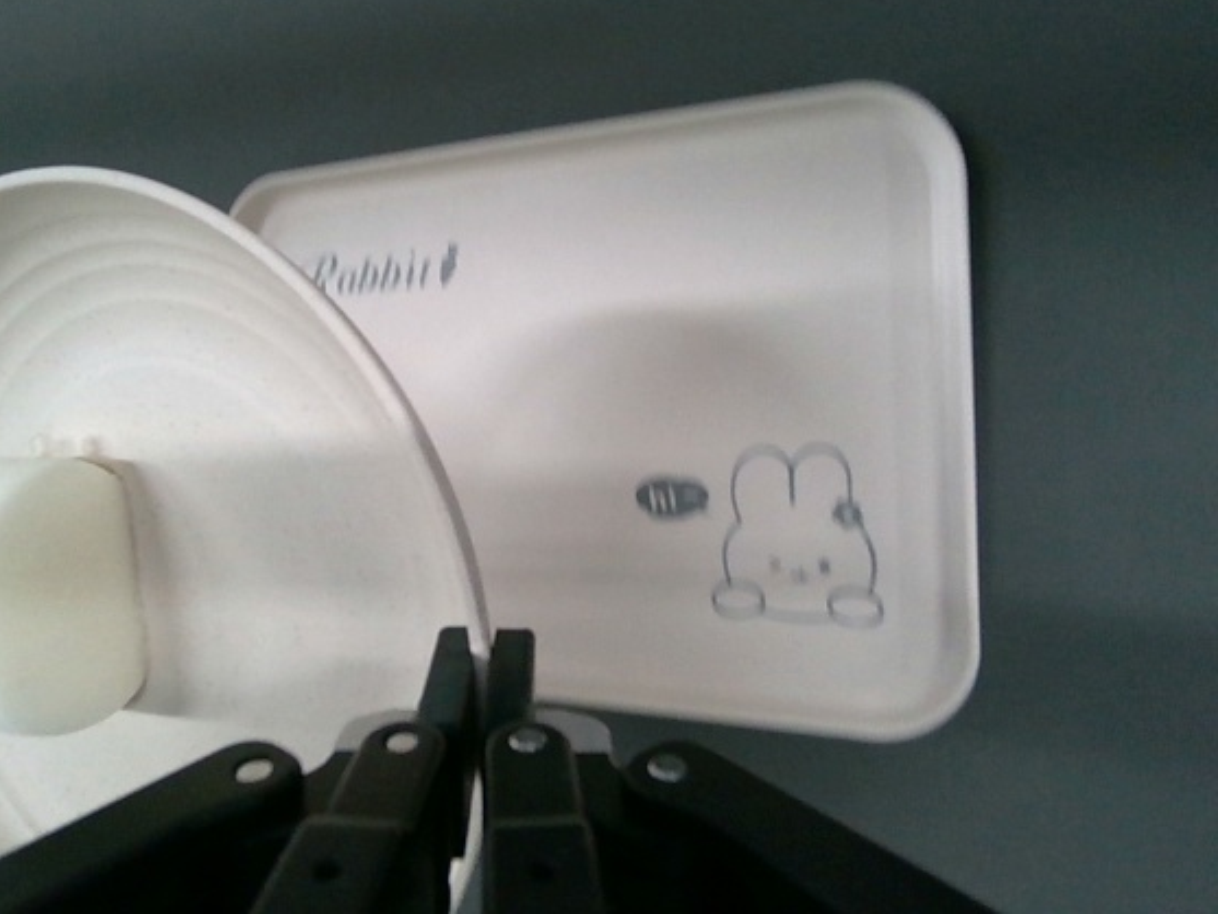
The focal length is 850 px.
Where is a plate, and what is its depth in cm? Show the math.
Location: (672, 335)
Edges: (589, 126), (681, 715)
Apparent size = √((681 − 589)² + (715 − 126)²) = 596 px
Actual size ≈ 22.7 cm
Distance from the camera = focal length × actual size ÷ apparent size = 850 × 22.7 ÷ 596 = 32.4 cm
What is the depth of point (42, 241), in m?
0.172
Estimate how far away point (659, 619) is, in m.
0.322
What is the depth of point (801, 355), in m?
0.297
